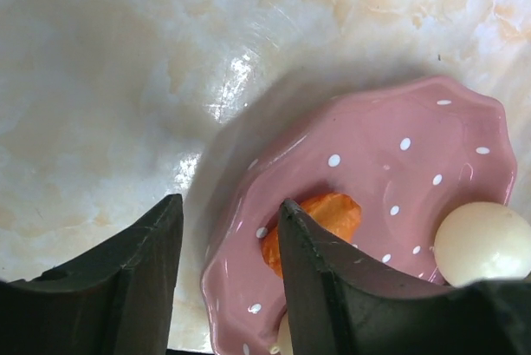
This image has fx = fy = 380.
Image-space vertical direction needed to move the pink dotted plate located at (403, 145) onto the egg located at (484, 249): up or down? down
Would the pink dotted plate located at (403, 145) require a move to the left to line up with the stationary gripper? Yes.
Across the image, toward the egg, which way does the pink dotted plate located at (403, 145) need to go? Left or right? right
